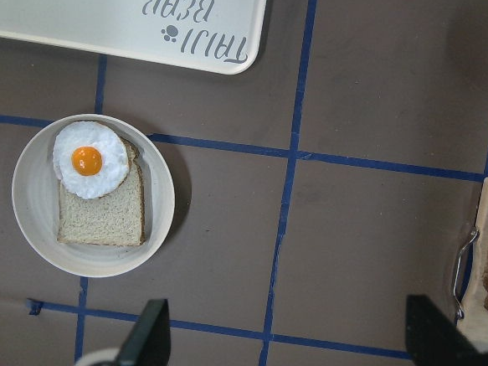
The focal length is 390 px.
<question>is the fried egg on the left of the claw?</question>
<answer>Yes</answer>
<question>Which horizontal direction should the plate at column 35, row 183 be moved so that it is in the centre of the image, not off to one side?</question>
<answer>Right</answer>
